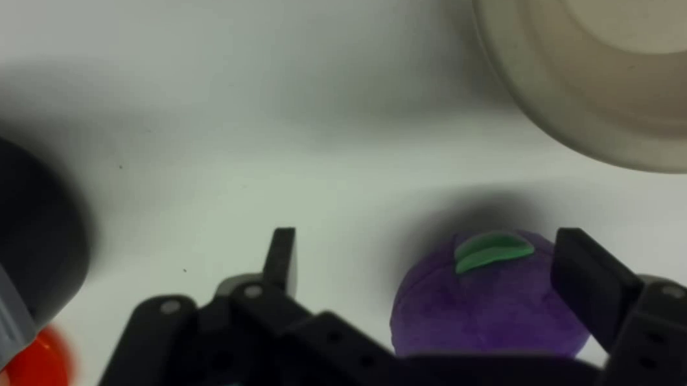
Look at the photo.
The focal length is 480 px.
how about the spot at <261, 84>, is it farther than 9.5 cm from the camera
Reply YES or NO.
=> YES
How far is the spot at <261, 84> to the toy seen at <487, 308>? Reply in plain English.
=> The toy seen at <487, 308> lies at a distance from the spot at <261, 84> of about 13.1 cm.
camera-to-spot at <108, 120> minus camera-to-toy seen at <487, 308>? Reply in plain English.
=> The front-to-back separation from the toy seen at <487, 308> back to the spot at <108, 120> is 4.0 cm.
depth of the spot at <362, 41>
Reply in plain English.
=> The camera sees the spot at <362, 41> at a depth of 19.4 cm.
